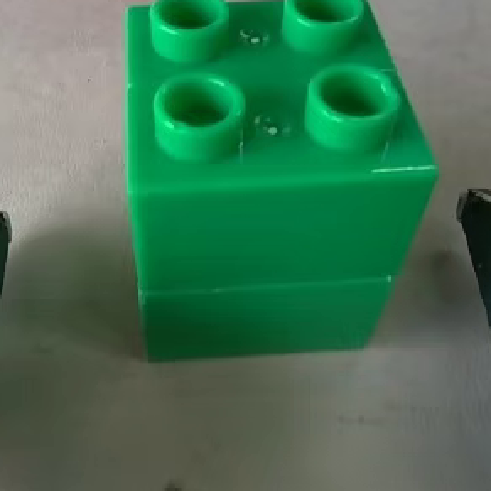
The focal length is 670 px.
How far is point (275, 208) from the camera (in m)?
0.072
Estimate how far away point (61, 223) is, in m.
0.110
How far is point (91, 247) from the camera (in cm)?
10.7
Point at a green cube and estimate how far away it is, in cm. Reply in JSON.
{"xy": [282, 169], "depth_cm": 7.1}
